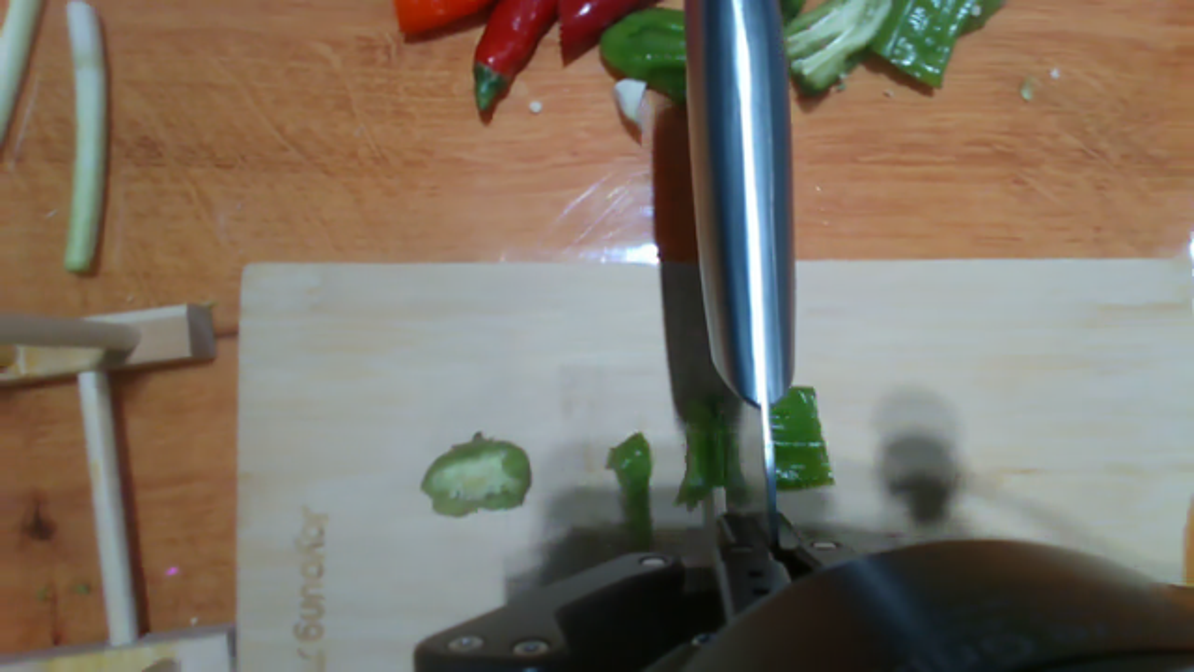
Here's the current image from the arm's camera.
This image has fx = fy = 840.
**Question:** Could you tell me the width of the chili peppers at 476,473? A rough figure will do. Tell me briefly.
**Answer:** Around 1 in across.

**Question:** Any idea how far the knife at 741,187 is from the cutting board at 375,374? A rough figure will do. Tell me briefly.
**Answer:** It comes to 6 in.

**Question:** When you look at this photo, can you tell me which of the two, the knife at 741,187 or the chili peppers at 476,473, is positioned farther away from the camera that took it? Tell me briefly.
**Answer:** That would be the chili peppers.

